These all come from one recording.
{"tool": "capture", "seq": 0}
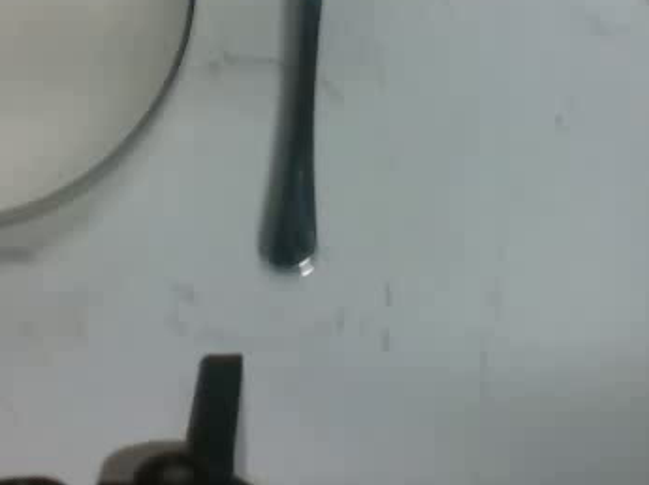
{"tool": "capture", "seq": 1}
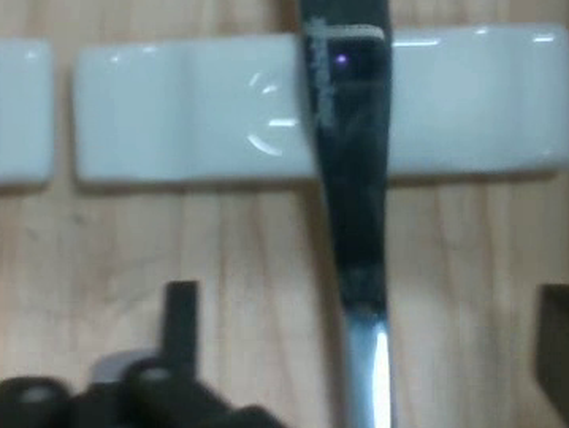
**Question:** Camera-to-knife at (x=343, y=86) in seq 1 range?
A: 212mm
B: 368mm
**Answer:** A

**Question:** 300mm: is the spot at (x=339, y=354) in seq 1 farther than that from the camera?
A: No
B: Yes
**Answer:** A

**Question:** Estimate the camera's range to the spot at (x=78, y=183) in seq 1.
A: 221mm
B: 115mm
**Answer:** A

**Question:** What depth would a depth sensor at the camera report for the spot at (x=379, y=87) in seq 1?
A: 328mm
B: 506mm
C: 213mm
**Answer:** C

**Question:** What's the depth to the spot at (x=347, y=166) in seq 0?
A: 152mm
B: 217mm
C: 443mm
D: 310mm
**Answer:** C

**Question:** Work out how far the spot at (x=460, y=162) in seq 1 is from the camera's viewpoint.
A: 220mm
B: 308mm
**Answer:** A

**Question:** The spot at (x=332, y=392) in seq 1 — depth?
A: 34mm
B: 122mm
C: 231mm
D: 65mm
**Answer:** C

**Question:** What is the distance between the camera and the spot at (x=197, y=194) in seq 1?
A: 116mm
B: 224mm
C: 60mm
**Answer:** B

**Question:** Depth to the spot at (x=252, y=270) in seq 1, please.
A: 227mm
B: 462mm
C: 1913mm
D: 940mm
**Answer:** A

